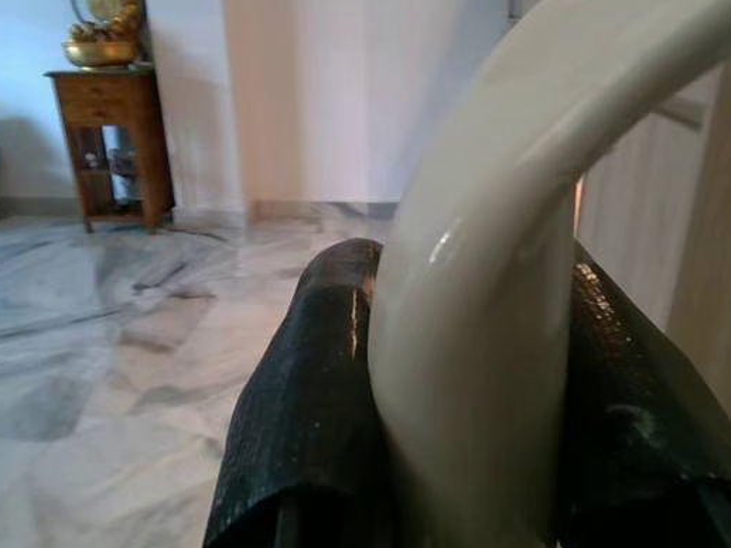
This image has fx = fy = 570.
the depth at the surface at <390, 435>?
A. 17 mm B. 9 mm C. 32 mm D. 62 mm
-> D. 62 mm
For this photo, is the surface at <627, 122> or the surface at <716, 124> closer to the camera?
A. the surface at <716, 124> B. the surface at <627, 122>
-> B. the surface at <627, 122>
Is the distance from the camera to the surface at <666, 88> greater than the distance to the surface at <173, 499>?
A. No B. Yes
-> A. No
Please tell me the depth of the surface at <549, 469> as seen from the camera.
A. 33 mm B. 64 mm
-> B. 64 mm
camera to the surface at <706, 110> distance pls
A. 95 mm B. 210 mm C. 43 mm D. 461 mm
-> D. 461 mm
